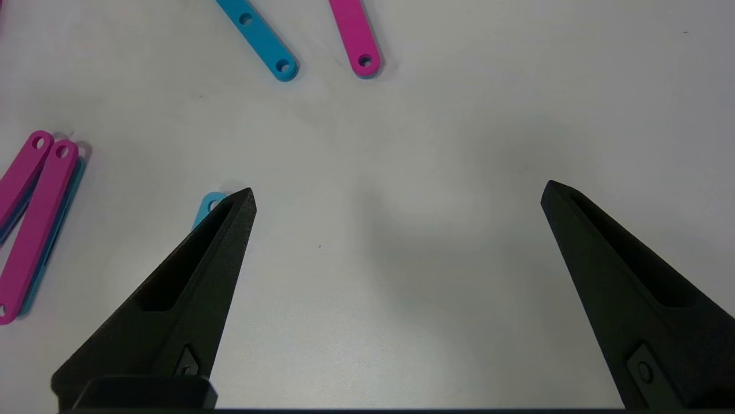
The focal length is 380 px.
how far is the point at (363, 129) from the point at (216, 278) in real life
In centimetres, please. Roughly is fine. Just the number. 17
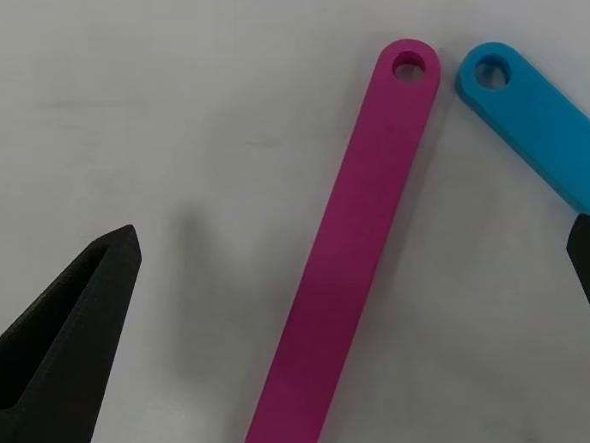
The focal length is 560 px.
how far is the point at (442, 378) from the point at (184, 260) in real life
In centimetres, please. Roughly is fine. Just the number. 8
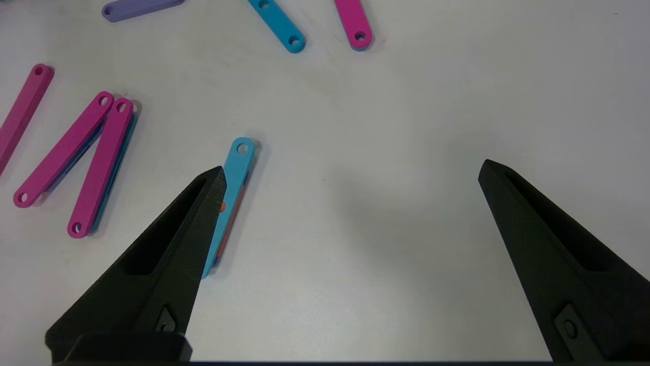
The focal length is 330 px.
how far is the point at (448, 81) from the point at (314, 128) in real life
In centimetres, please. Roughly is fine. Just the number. 12
